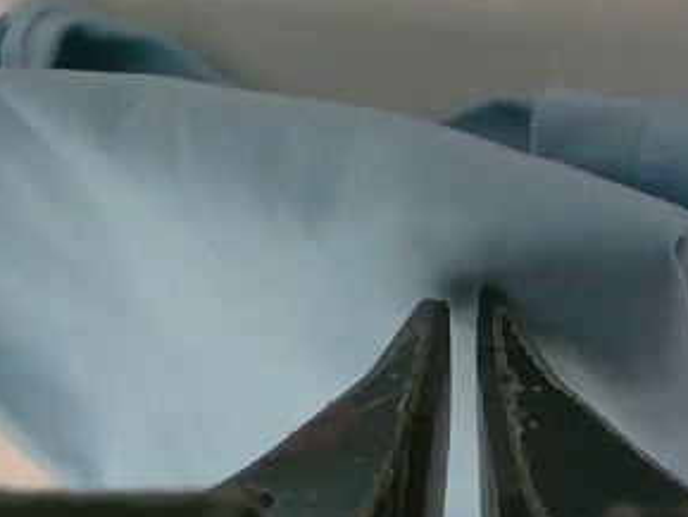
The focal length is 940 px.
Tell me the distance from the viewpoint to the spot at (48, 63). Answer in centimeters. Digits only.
24.7
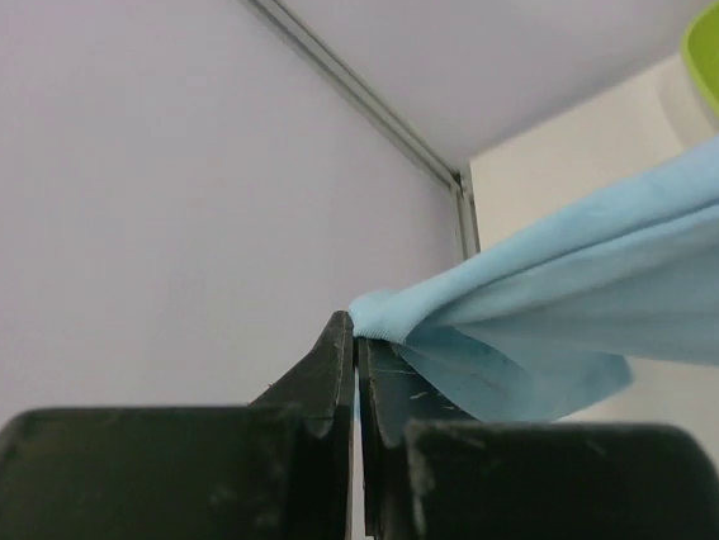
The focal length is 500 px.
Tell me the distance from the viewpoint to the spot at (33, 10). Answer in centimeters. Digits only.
39.6
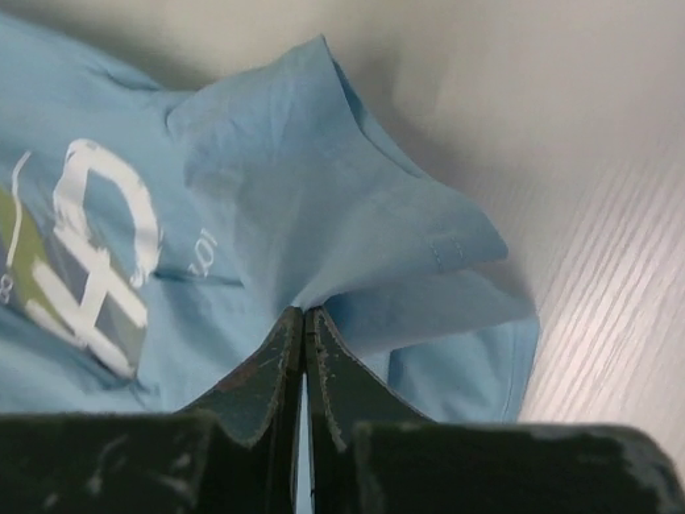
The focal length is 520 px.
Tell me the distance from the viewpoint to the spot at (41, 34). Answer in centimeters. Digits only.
32.0
